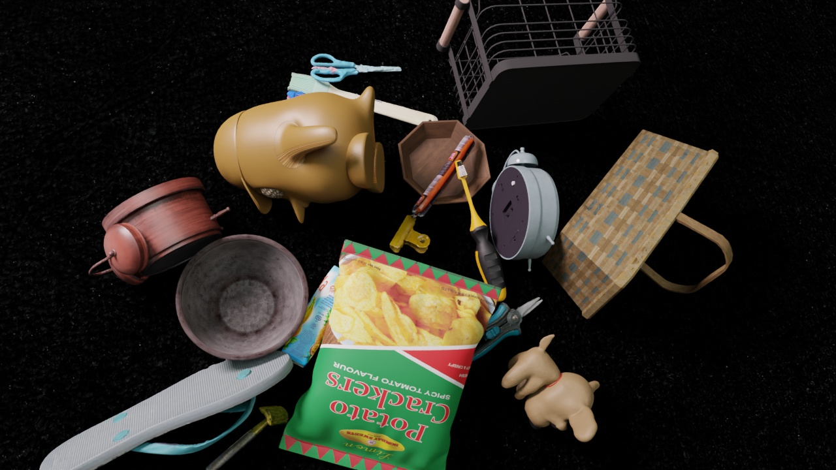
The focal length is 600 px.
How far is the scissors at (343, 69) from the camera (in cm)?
86.2
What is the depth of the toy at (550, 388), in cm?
74.3
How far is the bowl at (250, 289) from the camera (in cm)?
70.9
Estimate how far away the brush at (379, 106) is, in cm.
85.0
